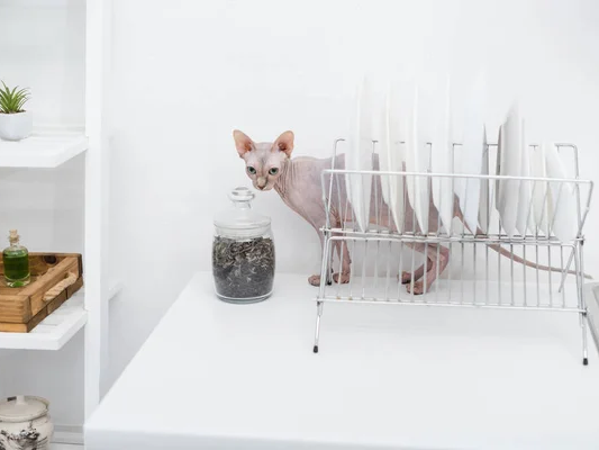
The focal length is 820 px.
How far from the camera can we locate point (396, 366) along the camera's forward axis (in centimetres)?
116

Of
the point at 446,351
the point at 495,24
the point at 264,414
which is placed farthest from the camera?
the point at 495,24

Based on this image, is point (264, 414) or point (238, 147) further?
point (238, 147)

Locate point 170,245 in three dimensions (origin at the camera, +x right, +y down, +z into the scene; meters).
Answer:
(-0.26, 0.04, 1.66)

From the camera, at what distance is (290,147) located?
1401 mm

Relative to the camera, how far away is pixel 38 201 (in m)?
1.66

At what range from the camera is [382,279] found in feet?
5.20

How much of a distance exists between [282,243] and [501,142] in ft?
1.79

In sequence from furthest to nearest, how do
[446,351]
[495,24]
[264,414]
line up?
[495,24] > [446,351] > [264,414]

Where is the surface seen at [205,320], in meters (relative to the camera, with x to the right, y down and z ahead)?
(-0.15, 0.16, 1.34)

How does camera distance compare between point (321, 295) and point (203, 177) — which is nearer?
point (321, 295)

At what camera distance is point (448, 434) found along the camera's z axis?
974 millimetres

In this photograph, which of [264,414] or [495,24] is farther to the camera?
[495,24]

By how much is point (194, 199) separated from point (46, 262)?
312mm

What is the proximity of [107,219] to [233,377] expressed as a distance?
550 mm

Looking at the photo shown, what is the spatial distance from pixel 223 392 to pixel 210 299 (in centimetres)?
38

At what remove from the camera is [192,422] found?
1.00 meters

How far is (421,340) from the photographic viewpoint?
1268 mm

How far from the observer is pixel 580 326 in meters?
1.31

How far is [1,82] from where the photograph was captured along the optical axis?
1604 mm

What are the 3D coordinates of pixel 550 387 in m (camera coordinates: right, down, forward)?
(0.34, 0.22, 1.11)

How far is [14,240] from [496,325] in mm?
863

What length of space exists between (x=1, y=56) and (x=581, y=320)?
1.17 metres
